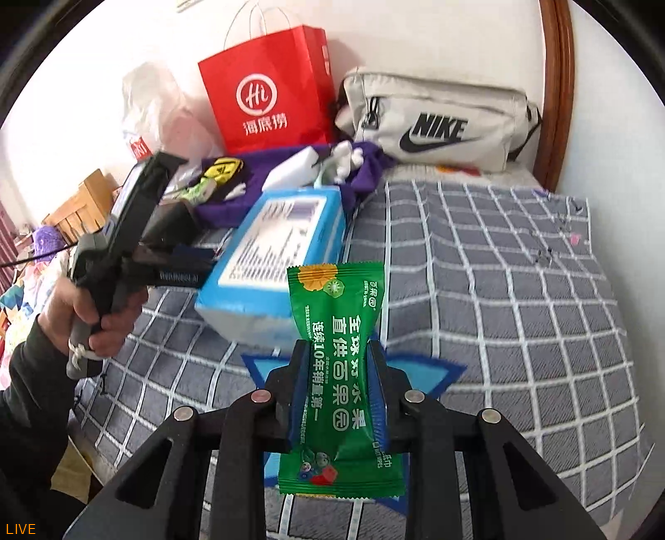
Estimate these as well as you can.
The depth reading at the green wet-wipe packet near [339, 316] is 5 inches.
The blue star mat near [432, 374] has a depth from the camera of 6 inches.
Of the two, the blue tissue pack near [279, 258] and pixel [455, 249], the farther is pixel [455, 249].
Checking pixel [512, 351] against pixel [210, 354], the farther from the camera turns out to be pixel [210, 354].
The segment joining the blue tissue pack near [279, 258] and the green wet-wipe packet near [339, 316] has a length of 3 inches.
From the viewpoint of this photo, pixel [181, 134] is 15 inches away.
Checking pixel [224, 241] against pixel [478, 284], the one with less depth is pixel [478, 284].
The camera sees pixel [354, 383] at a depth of 4 inches.
